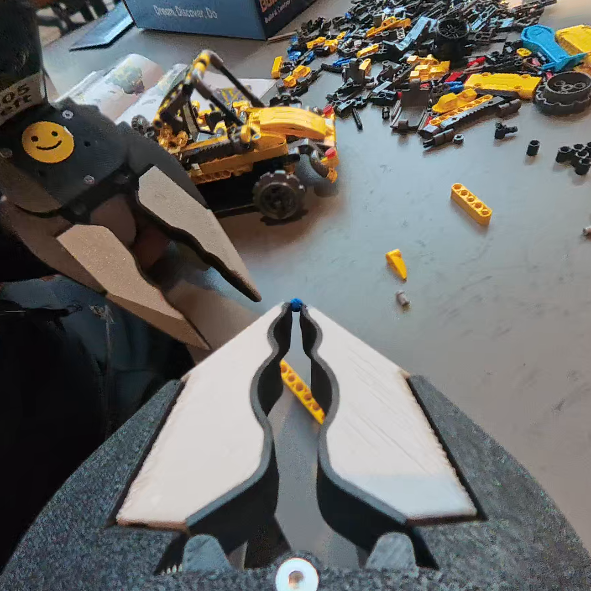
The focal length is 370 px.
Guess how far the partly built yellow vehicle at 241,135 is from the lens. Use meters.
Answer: 0.277 m
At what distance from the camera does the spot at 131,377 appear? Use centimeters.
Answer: 31.1 cm
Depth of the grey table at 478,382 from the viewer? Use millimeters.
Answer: 190 mm
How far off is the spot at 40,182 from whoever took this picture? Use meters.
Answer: 0.215 m
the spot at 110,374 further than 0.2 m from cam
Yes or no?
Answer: yes
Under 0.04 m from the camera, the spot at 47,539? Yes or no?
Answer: no
